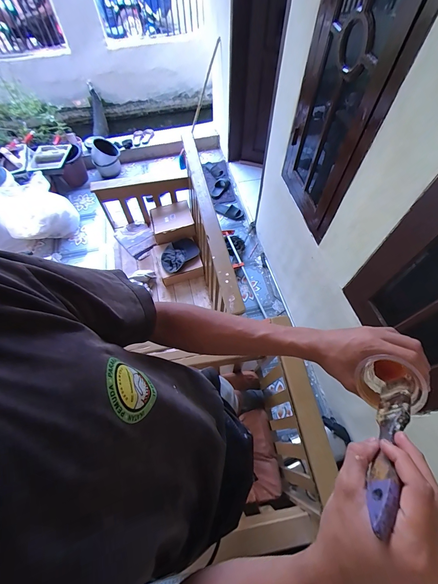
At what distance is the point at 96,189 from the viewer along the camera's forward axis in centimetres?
171.5

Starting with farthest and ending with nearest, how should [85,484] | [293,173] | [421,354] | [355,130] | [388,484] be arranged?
[293,173], [355,130], [421,354], [388,484], [85,484]

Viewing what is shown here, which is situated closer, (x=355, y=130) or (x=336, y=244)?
(x=355, y=130)

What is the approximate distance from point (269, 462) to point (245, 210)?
2011mm

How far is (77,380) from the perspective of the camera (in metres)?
0.209

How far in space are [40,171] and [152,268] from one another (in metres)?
1.438

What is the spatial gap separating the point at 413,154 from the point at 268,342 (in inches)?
27.20

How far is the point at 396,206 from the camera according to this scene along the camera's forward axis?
80.5 centimetres

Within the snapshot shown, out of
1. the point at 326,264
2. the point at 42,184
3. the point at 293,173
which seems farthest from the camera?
the point at 42,184

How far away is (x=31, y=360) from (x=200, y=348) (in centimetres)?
25.2

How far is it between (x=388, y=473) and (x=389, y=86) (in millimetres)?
973

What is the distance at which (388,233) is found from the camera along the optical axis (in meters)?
0.860

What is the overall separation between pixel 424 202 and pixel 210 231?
0.786 meters

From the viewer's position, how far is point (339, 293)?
123.1cm

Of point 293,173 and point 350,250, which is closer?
point 350,250

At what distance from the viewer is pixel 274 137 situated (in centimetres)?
177.4

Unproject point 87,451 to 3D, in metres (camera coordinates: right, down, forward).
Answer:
(-0.094, 0.115, 0.194)

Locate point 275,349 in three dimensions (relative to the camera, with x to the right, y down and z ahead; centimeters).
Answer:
(8.2, 8.4, 39.5)

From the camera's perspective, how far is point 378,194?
0.869 metres

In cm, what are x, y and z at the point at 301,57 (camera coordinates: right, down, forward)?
(42.3, -119.7, 137.7)

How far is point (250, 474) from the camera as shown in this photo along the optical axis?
1.498 feet

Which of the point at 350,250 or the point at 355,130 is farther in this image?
the point at 350,250

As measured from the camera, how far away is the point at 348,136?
930 mm
